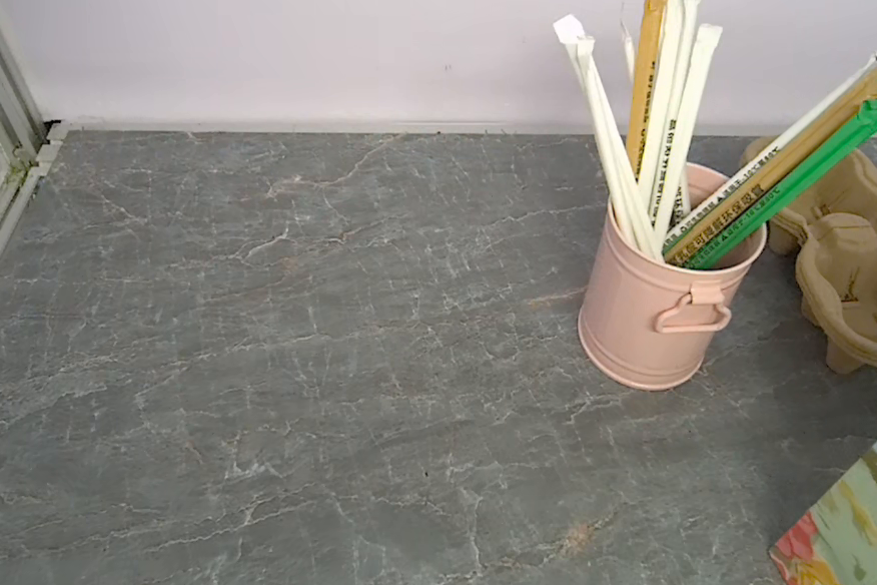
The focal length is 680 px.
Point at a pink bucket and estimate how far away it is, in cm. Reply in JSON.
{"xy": [653, 314], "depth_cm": 41.5}
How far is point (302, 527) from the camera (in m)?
0.403
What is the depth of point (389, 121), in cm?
66.9
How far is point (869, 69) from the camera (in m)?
0.366
